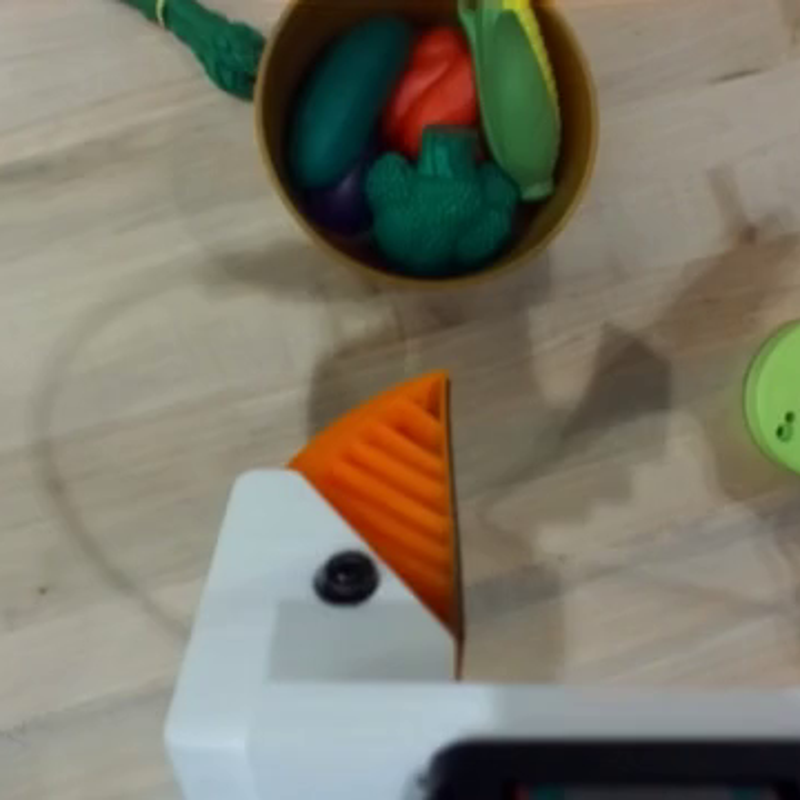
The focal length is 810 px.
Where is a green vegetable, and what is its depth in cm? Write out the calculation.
Location: (441, 201)
Edges: (380, 250), (494, 165)
Span in the image = sqrt((494 - 380)^2 + (250 - 165)^2) = 142 px
True span: about 6.1 cm
Depth = focal length * true span / span in the image = 810 * 6.1 / 142 = 34.8 cm
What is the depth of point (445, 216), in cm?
34.3
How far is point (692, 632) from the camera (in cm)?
45.6
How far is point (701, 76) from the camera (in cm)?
43.2
